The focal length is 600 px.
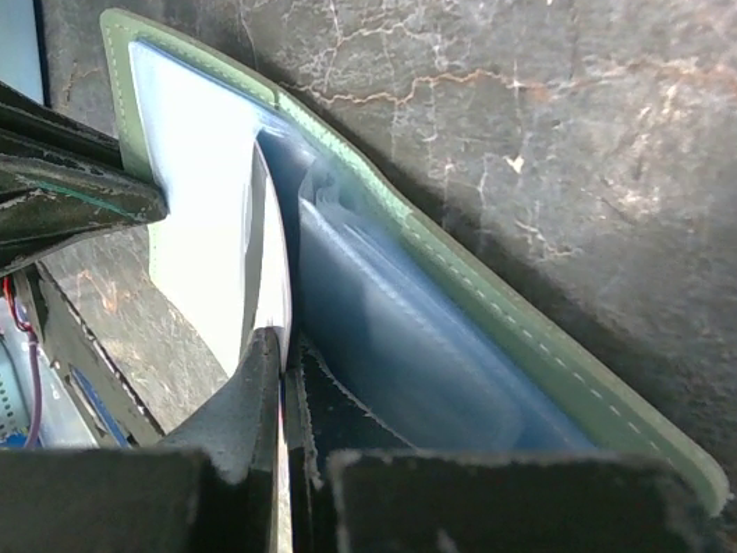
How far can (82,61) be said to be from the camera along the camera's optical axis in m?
0.219

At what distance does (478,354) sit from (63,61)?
0.732 feet

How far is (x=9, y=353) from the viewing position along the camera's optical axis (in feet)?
2.608

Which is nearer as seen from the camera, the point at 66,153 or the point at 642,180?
the point at 642,180

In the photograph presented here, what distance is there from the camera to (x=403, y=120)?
106 millimetres

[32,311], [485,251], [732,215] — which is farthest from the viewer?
[32,311]

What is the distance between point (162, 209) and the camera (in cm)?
18.0

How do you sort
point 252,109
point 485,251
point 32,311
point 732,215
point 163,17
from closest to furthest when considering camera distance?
1. point 732,215
2. point 485,251
3. point 252,109
4. point 163,17
5. point 32,311

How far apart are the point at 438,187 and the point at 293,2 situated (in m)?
0.049

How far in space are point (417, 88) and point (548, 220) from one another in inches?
1.22

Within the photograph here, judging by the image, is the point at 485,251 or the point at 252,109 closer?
the point at 485,251

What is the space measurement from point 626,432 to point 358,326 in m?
0.050

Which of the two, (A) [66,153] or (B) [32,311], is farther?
(B) [32,311]

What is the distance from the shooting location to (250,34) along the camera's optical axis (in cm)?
13.1

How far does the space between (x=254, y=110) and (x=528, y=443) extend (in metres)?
0.086

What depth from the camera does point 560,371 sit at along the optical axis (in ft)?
0.306

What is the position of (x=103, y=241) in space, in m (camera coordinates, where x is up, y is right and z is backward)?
(0.017, -0.125, -0.272)

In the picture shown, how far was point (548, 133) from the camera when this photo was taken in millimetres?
87

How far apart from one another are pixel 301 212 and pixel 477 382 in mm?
48

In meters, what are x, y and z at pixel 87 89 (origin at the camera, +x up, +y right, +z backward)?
(0.074, -0.111, -0.225)

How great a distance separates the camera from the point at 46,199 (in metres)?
0.166

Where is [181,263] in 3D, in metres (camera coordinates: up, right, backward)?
(0.004, -0.062, -0.193)

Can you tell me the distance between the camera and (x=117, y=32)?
0.152 m
